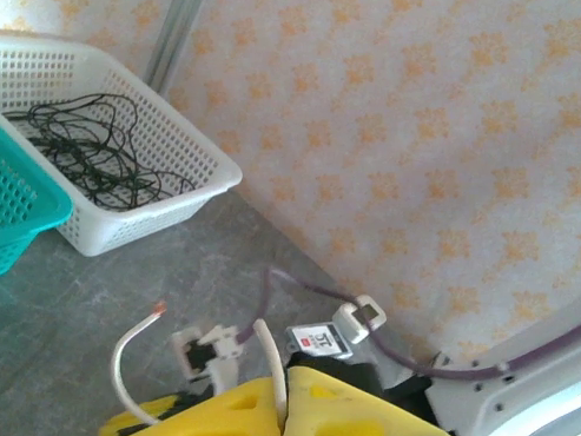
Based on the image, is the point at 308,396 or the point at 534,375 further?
the point at 534,375

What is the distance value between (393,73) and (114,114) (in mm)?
436

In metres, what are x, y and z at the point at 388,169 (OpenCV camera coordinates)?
(0.156, -0.078, 0.741)

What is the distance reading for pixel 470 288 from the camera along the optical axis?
722 mm

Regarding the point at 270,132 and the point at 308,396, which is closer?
the point at 308,396

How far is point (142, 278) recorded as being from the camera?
0.563m

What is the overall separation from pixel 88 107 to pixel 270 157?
1.028 feet

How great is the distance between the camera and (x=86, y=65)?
72.3cm

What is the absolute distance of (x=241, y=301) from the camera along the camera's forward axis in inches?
24.50

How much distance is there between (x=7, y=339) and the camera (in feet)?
1.391

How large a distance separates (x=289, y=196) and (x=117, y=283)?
385 mm

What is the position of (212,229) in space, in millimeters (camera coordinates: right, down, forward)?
(-119, 17, 710)

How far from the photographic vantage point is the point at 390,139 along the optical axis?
72.8cm

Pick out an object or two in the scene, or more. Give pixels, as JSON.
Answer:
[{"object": "cream-white cable", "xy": [116, 365]}]

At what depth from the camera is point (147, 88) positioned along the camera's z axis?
0.709 m

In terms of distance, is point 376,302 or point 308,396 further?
point 376,302

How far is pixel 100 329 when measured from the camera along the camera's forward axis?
48.2cm

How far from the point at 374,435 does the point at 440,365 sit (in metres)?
0.736
